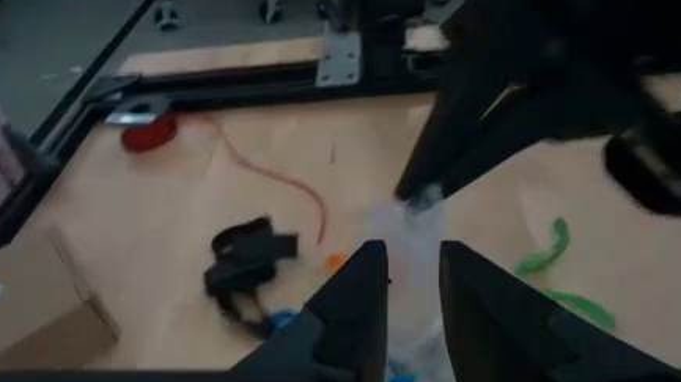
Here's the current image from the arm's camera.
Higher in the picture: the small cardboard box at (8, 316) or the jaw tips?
The jaw tips

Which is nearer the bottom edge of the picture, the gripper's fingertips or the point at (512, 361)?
The point at (512, 361)

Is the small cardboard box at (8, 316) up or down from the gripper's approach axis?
Down

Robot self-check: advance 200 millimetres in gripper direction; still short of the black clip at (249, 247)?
Yes

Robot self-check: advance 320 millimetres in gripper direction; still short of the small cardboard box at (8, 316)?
No

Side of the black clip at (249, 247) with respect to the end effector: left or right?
Left

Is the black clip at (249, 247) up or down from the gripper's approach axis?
Down

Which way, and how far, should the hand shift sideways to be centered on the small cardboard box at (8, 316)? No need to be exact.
Left 10 inches

